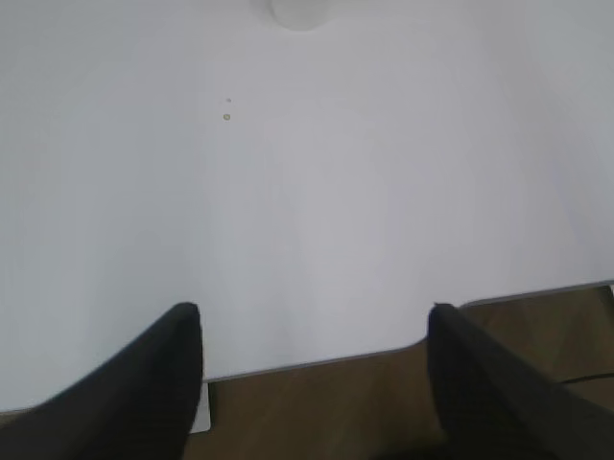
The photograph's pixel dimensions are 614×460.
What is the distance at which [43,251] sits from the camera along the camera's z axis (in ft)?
1.14

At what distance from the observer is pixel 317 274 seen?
1.140 ft

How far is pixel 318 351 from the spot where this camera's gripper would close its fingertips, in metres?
0.21

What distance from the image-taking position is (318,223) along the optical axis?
0.36m

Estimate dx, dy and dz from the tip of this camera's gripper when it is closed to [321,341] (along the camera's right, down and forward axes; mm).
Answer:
(8, 56, 207)

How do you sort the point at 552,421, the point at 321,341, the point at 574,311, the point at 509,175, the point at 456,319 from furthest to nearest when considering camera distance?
the point at 574,311
the point at 509,175
the point at 321,341
the point at 456,319
the point at 552,421

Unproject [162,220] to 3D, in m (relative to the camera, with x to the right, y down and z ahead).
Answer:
(-0.111, 0.005, 0.362)

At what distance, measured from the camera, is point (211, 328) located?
328 mm

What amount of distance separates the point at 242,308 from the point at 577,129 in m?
0.32

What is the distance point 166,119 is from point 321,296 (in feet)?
0.66

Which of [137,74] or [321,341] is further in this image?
[137,74]

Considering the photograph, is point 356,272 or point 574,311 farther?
point 574,311

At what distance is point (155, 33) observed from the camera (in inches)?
17.36

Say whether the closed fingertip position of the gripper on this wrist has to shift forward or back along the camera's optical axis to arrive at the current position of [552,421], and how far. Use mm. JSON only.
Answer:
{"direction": "back", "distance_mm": 52}

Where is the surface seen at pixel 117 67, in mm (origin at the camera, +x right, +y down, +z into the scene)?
(-168, -131, 422)

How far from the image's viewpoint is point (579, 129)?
408 millimetres

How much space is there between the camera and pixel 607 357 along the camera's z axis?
3.452ft

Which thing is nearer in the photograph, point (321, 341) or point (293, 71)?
point (321, 341)

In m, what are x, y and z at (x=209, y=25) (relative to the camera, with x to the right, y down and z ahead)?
(-0.092, -0.178, 0.447)

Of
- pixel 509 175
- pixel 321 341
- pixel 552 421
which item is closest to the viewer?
pixel 552 421

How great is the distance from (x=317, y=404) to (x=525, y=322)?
502 mm

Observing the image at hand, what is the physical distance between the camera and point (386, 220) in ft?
1.21

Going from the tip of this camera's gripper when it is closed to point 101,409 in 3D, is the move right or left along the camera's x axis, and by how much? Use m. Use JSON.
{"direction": "left", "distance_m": 0.034}

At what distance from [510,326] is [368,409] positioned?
14.61 inches

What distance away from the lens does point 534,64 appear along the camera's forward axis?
1.436ft

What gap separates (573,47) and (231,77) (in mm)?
320

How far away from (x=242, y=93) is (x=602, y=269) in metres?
0.32
